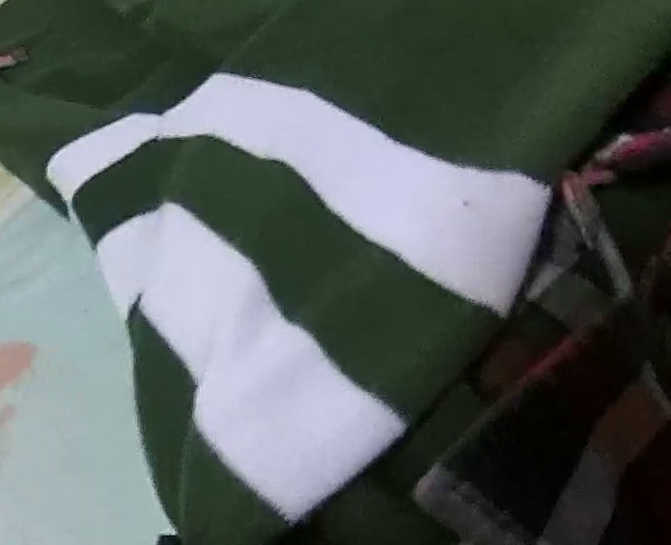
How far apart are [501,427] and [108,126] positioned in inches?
7.28

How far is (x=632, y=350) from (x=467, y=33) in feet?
0.36

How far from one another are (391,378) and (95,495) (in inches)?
4.02

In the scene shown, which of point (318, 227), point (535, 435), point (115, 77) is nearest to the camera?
point (535, 435)

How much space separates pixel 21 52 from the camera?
1.295ft

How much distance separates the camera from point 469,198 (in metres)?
0.17

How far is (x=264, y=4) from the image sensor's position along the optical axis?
0.886ft

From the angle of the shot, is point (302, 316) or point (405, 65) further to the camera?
point (405, 65)

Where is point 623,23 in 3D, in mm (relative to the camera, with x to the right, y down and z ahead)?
(79, -69, 178)

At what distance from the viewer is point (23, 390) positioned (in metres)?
0.23

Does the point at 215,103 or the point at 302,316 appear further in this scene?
the point at 215,103

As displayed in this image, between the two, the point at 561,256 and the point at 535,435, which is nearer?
the point at 535,435

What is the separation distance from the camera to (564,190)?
0.16 metres

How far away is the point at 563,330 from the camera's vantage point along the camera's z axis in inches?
6.12

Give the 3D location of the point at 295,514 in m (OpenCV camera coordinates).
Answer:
(-0.007, 0.046, 0.133)

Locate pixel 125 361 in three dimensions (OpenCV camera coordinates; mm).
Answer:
(-66, 28, 220)

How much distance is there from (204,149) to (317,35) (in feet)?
0.18

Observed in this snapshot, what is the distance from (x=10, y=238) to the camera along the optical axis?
29.4cm

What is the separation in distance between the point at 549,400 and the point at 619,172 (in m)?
0.06

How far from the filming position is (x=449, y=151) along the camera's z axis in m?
0.18

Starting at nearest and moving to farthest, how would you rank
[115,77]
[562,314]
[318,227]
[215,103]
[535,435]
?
1. [535,435]
2. [562,314]
3. [318,227]
4. [215,103]
5. [115,77]

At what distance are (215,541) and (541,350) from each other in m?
0.08

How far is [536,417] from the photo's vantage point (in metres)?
0.13
